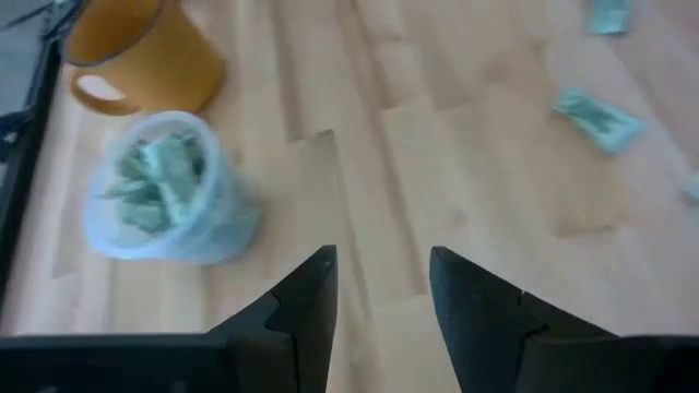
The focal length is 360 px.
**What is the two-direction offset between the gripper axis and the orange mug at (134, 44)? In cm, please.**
18.7 centimetres left, 7.7 centimetres up.

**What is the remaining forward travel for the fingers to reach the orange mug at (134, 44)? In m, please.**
Around 0.212 metres.

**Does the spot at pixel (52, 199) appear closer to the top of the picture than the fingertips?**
Yes.

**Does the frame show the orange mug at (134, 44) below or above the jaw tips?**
Above.

